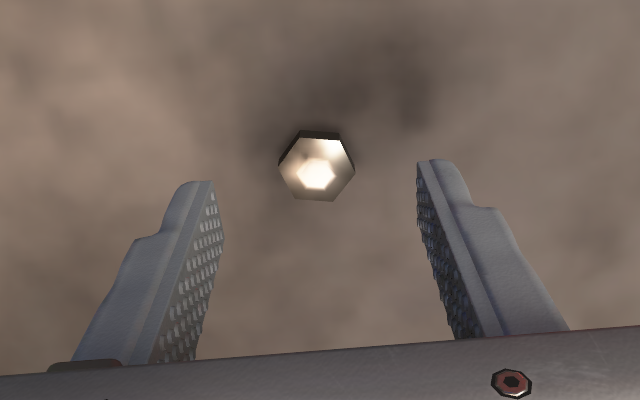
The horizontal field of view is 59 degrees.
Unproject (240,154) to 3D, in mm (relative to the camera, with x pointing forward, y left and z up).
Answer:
(195, 27, 16)

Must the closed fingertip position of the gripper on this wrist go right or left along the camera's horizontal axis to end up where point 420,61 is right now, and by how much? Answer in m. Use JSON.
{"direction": "right", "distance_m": 0.032}

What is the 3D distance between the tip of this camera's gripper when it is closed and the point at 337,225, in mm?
46

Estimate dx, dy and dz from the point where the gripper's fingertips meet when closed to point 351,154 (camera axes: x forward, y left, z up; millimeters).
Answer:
(31, -11, 16)

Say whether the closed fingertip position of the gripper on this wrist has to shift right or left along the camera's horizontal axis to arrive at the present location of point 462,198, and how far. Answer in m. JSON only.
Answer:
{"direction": "right", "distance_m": 0.035}

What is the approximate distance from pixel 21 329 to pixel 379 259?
0.15 metres

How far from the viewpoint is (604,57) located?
0.590 feet

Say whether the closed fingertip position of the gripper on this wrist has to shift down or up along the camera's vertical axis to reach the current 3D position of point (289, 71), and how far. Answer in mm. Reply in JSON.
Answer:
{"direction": "up", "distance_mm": 41}

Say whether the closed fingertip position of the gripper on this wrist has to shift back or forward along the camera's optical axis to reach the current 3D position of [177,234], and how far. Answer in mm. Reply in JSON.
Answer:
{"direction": "back", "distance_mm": 31}

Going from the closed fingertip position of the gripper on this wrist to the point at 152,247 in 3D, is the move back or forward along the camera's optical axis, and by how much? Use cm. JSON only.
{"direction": "back", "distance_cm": 3.5}

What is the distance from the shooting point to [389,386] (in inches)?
2.76

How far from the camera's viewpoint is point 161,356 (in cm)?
10.4

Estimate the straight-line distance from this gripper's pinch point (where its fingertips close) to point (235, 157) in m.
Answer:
0.04

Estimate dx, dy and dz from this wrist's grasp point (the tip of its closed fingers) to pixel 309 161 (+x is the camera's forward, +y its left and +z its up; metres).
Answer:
(0.021, 0.003, 0.013)

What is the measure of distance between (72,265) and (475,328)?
168 mm

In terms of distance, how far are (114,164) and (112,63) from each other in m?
0.04

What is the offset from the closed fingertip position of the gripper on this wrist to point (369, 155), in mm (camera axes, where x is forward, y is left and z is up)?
(31, -18, 16)

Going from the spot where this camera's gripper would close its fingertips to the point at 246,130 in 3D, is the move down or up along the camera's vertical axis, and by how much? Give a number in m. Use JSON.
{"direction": "up", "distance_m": 0.024}

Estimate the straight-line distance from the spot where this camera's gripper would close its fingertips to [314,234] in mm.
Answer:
48

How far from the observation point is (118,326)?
10.5 centimetres
